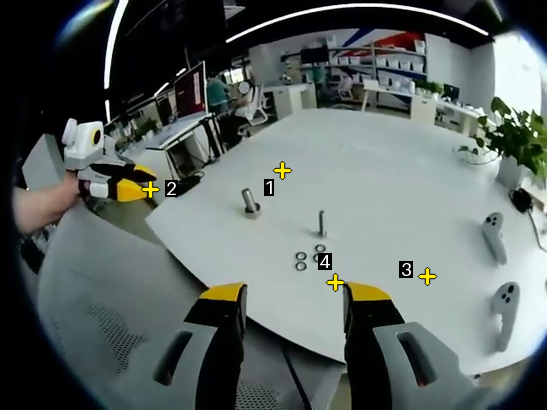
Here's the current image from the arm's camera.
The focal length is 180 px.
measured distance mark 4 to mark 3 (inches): 6.3
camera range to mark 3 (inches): 8.4
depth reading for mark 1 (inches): 20.5
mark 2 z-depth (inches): 62.8
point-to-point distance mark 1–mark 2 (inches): 73.3
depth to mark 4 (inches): 9.8
